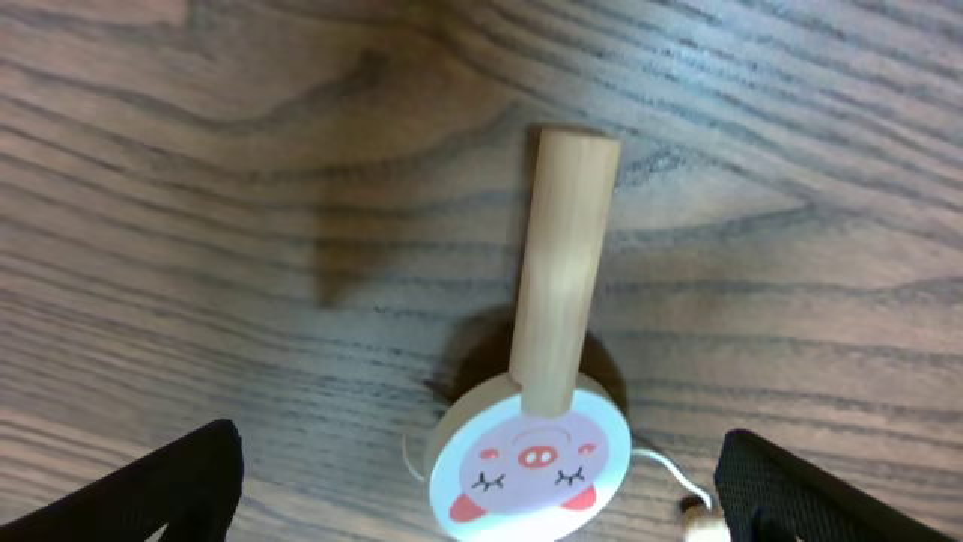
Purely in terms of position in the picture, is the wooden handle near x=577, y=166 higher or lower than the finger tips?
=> higher
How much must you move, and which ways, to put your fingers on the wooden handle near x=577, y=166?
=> 1.9 centimetres right, then 4.9 centimetres up, then 2.2 centimetres forward
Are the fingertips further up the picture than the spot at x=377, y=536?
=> yes
